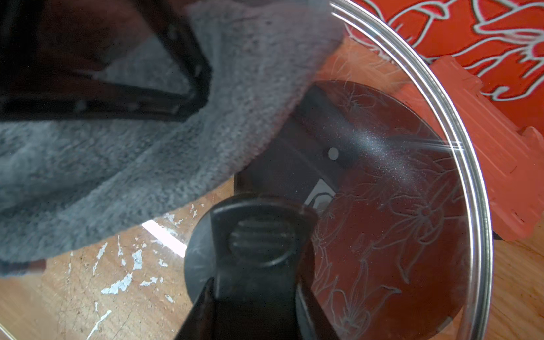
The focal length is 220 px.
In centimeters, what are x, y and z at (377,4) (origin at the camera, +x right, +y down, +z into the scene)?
(22.1, -32.8, 47.6)

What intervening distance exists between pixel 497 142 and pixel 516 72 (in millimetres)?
162

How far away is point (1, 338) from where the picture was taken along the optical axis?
0.24 m

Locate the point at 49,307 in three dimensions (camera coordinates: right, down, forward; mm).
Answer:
(-275, 158, 258)

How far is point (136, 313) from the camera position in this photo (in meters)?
0.27

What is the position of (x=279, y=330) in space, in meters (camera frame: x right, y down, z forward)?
(0.002, 0.050, 0.076)

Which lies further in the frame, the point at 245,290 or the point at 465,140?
the point at 465,140

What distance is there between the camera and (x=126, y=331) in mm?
266

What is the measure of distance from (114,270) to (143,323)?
74 mm

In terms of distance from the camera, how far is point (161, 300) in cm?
28.3

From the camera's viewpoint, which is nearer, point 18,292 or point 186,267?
point 186,267

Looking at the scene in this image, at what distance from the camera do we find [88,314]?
26.4 centimetres

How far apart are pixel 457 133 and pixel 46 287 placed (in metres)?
0.45

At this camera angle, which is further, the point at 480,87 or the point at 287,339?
the point at 480,87

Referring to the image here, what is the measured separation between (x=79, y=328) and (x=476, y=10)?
758 mm

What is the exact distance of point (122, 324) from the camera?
0.27 m

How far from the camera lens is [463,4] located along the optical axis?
1.351 feet

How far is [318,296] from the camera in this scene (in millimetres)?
177

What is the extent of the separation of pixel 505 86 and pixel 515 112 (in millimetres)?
62

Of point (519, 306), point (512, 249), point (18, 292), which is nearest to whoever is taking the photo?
point (18, 292)

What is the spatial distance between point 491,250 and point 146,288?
34.7 centimetres

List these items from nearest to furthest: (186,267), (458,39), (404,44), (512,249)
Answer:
(186,267), (404,44), (512,249), (458,39)

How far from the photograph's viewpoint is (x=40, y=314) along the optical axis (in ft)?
0.83
